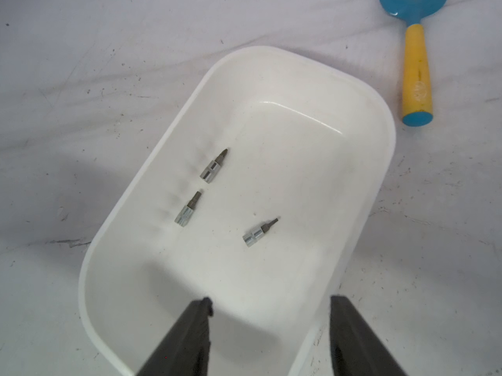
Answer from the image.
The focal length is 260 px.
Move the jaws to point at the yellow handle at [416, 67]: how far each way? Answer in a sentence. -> I'd say 14.2 centimeters right and 5.2 centimeters up.
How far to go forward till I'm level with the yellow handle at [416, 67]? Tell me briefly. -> 20.2 centimeters ahead.
